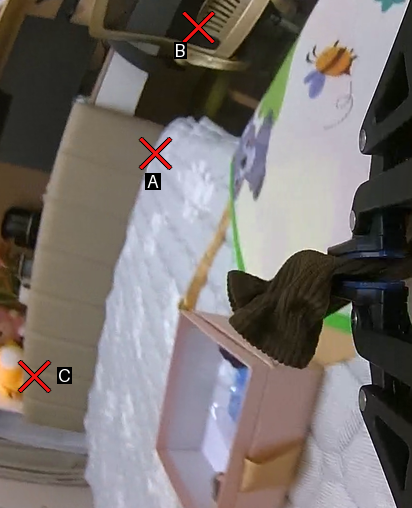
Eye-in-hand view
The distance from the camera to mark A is 1.19 m.
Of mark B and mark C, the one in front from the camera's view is mark B.
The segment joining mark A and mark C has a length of 1.09 m.
